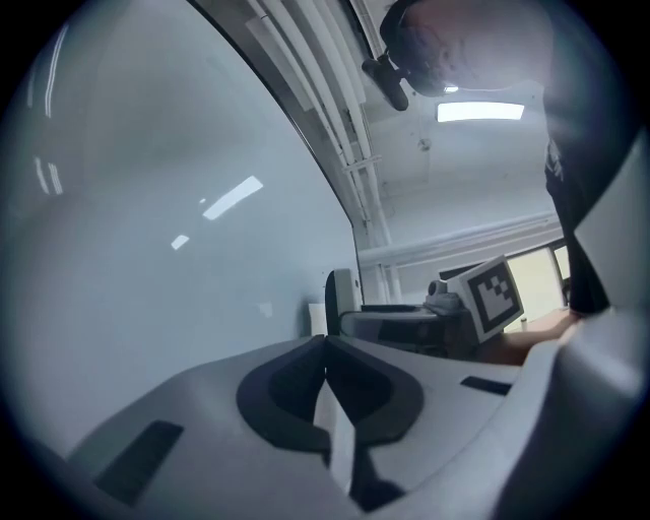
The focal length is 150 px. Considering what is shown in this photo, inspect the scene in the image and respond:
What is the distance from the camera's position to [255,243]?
0.132m

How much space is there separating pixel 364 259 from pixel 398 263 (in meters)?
0.634

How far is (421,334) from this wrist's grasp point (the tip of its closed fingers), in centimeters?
8.3

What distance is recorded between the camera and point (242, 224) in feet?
0.397

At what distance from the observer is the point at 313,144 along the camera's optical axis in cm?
140.3

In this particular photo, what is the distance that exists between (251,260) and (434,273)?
8.100 ft

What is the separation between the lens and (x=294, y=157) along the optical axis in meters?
0.245

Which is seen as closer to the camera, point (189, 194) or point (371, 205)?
point (189, 194)

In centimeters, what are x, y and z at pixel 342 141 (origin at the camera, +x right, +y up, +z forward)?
(15.4, 108.0, 119.3)

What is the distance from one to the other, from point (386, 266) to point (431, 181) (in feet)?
5.992

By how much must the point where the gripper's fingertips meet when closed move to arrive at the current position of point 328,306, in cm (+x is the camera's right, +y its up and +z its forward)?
(-0.5, -0.2, 6.6)

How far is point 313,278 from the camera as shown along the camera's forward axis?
22.4 centimetres

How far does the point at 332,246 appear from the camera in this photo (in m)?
0.345

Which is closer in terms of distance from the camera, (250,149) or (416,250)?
(250,149)

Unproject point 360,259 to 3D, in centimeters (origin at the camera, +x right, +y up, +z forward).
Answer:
(42.8, 0.3, 189.1)

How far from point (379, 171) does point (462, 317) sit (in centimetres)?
265.6

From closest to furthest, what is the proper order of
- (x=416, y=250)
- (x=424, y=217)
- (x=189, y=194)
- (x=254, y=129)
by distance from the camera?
1. (x=189, y=194)
2. (x=254, y=129)
3. (x=416, y=250)
4. (x=424, y=217)

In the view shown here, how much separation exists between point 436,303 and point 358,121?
61.00 inches

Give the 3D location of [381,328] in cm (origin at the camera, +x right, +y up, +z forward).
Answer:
(5.2, -6.5, 13.2)

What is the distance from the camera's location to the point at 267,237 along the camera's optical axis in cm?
14.9

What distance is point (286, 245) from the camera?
18.0 cm

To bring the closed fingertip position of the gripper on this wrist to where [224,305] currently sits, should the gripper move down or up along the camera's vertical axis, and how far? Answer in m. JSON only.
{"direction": "up", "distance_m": 0.022}

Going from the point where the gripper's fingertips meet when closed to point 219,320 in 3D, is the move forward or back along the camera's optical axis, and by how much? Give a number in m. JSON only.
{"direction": "back", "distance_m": 0.024}

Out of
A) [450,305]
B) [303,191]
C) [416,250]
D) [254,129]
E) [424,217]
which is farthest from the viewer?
[424,217]

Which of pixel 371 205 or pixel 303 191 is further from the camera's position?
pixel 371 205

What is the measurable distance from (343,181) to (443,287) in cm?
236.1

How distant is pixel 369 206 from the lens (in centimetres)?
221.6
